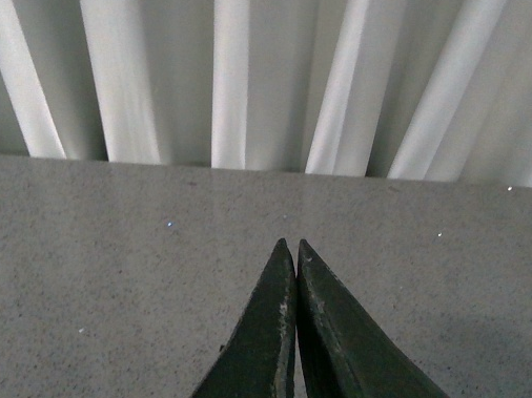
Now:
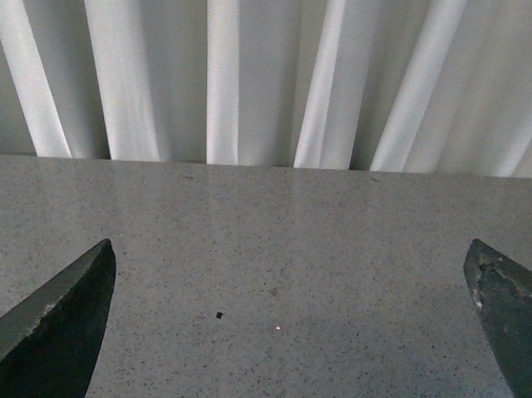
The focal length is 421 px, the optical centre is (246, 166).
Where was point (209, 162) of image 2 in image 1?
[214, 166]
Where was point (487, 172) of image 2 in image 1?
[516, 182]
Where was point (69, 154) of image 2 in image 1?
[64, 155]
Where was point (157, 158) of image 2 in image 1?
[157, 160]
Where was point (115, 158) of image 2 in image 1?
[112, 159]
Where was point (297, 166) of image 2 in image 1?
[309, 172]
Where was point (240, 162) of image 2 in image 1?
[247, 166]
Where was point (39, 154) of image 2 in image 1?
[31, 154]
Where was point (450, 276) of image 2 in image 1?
[479, 305]
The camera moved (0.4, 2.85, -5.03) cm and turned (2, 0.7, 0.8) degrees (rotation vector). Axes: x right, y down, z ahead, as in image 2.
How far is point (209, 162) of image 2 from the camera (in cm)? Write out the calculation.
Same point in image 1: (214, 166)
Lens distortion: small
Without the rotation = (214, 166) rotated by (-2, -0.7, -0.8) degrees = (209, 181)
Parallax in y = 181 - 162 = 19 px
Pixels from centre = 181 - 166 = 15 px
Depth = (focal length * move down - pixels from centre * move ahead) / parallax = (421 * 2.85 - 15 * (-5.03)) / 19 = (1199.85 - (-75.45)) / 19 = 1275.3 / 19 = 67.1 cm
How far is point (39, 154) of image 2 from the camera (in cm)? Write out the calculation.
Same point in image 1: (31, 154)
Lens distortion: small
Without the rotation = (31, 154) rotated by (-2, -0.7, -0.8) degrees = (24, 172)
Parallax in y = 172 - 154 = 18 px
Pixels from centre = 172 - 166 = 6 px
Depth = (focal length * move down - pixels from centre * move ahead) / parallax = (421 * 2.85 - 6 * (-5.03)) / 18 = (1199.85 - (-30.18)) / 18 = 1230.03 / 18 = 68.3 cm
